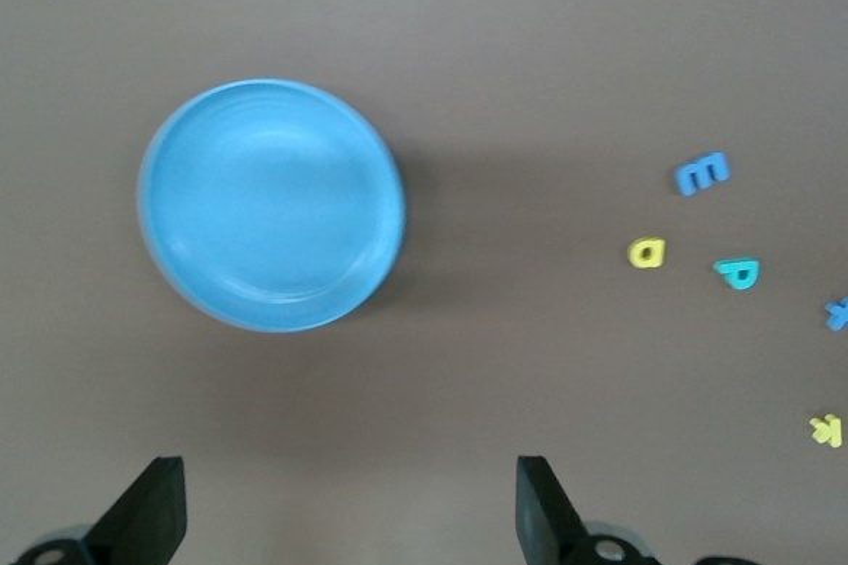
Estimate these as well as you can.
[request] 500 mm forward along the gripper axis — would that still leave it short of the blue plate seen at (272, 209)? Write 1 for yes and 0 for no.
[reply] 0
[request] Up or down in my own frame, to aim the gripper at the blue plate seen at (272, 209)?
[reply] Move the gripper up.
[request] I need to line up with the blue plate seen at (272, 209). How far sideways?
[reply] 8.0 cm left, more or less.
